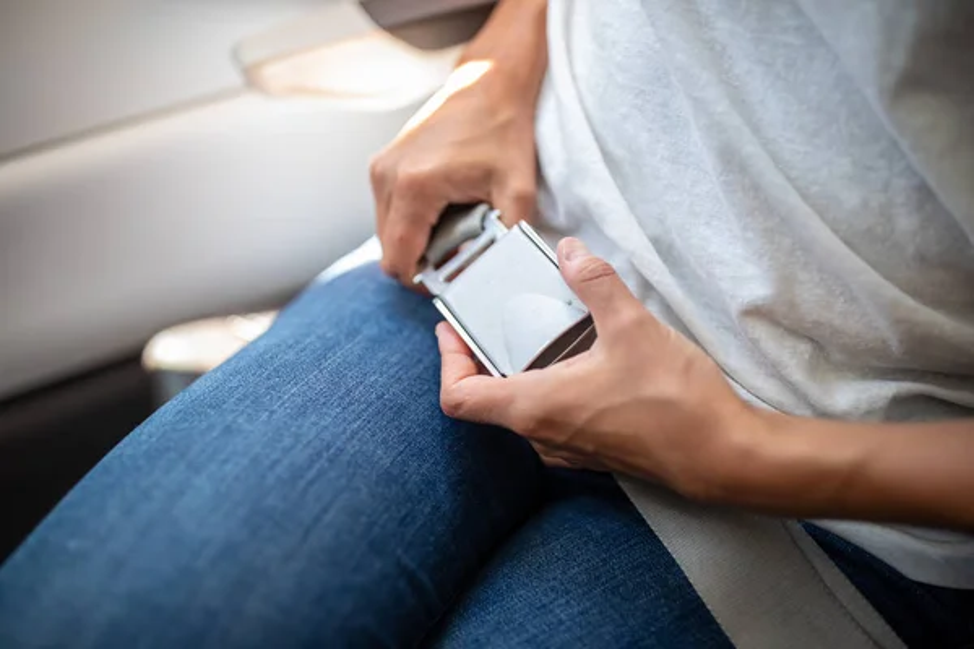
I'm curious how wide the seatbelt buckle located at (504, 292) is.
Close to 2.0in.
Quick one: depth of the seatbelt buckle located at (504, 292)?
Maybe 20.9in.
